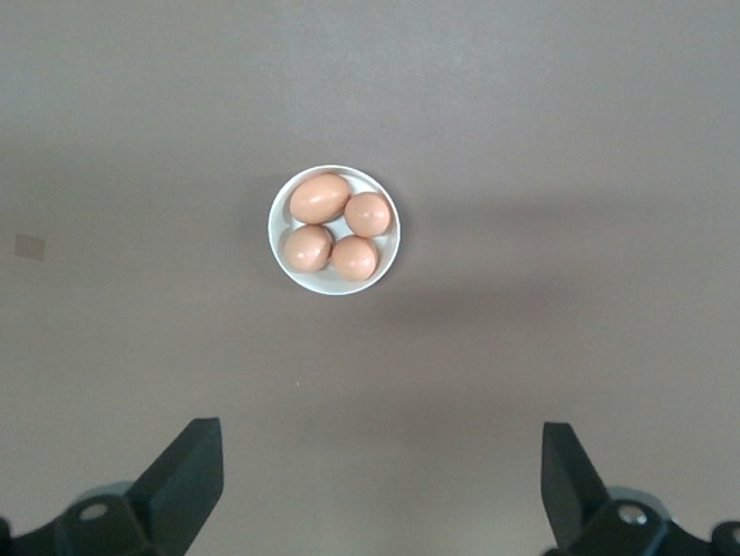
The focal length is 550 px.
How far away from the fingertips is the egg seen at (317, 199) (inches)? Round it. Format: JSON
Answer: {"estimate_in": 14}
